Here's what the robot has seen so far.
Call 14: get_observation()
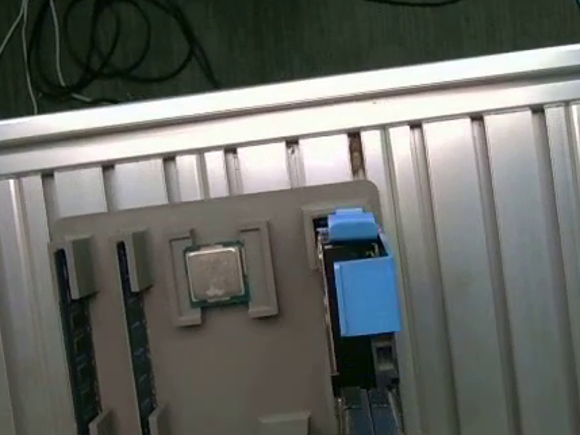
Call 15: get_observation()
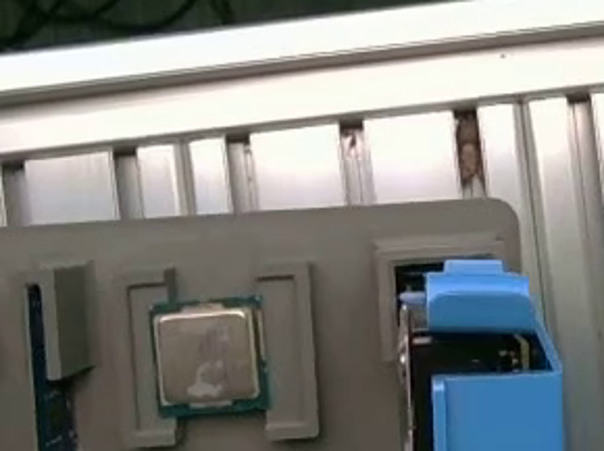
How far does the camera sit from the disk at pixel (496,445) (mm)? 120 millimeters.
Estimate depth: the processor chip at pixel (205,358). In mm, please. 276 millimeters.
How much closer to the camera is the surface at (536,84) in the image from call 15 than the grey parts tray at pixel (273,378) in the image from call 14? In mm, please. 63 millimeters.
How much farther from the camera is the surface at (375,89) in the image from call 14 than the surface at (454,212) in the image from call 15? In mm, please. 60 millimeters.
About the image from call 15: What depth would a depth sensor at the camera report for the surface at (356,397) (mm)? 280 millimeters.
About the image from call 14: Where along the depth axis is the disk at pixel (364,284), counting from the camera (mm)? 183 millimeters.
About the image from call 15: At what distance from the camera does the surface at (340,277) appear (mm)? 281 millimeters.
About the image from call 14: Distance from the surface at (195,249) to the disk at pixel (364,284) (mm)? 170 millimeters.
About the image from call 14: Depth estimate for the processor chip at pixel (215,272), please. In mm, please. 330 millimeters.
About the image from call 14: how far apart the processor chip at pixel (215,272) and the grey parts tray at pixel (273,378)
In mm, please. 78 millimeters.
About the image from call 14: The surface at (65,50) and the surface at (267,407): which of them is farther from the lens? The surface at (65,50).
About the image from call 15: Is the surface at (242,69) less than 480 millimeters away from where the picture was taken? Yes.
